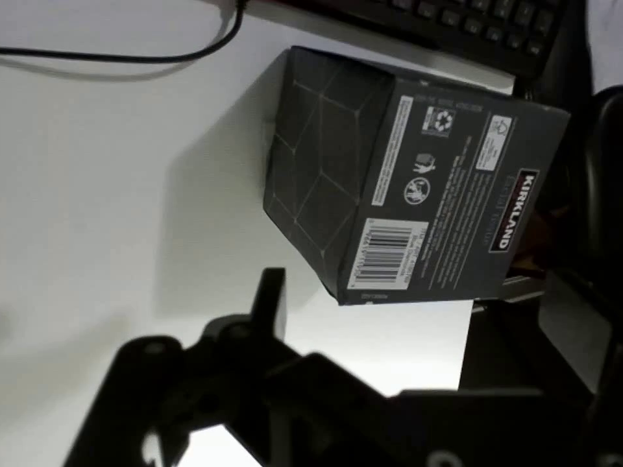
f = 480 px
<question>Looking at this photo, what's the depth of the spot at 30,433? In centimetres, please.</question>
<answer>37.2 centimeters</answer>
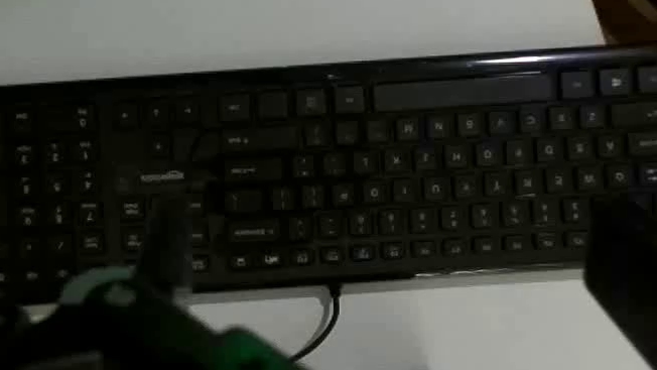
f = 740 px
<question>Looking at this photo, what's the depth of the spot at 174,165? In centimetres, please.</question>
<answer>45.0 centimeters</answer>
